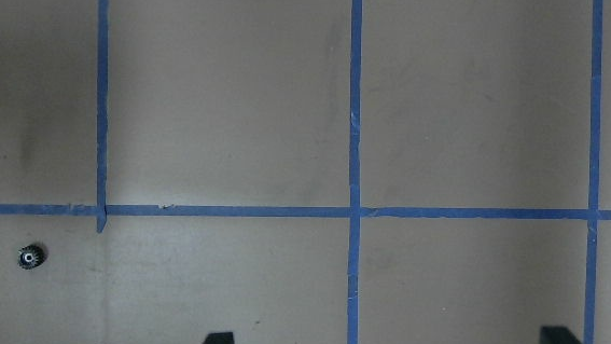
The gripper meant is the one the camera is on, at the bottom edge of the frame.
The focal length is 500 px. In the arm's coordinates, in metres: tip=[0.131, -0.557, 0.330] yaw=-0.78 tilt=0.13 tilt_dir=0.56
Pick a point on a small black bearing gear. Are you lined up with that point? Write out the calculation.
Small black bearing gear: at (32, 256)
Spot straight below the gripper: (350, 224)
Error right in the image ≈ -0.306 m
Error up in the image ≈ -0.025 m
Image right, in the arm's axes = (cos(yaw), sin(yaw)) = (cos(-0.78), sin(-0.78)) = (0.711, -0.703)
Image up, in the arm's axes = (-sin(yaw), cos(yaw)) = (0.703, 0.711)
Move = error right · image right + error up · image up = -0.306 · (0.711, -0.703) + (-0.025) · (0.703, 0.711) = (-0.235, 0.197) m
Target = tip + move = (0.131, -0.557) + (-0.235, 0.197) = (-0.104, -0.360) m
Distance to move = √((-0.235)² + 0.197²) = 0.307 m
Lined up (within 0.02 m)? 0.307 ≥ 0.02, so no
